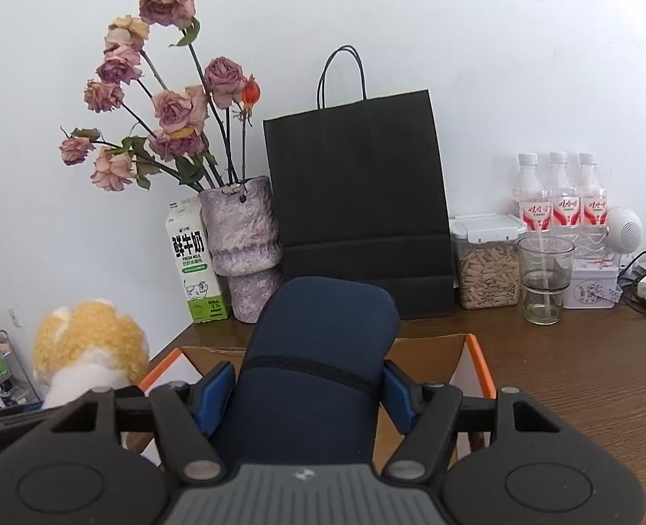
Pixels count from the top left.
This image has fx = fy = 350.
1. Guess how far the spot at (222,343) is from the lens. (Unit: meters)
0.548 m from the camera.
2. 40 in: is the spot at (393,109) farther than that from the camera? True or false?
False.
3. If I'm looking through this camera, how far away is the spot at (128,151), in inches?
About 18.7 in.
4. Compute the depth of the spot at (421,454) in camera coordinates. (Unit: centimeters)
Around 5.9 cm.
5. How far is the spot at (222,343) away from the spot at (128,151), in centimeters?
Estimated: 35.4 cm.
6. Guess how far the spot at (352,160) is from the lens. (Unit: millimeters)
That's 483 mm.
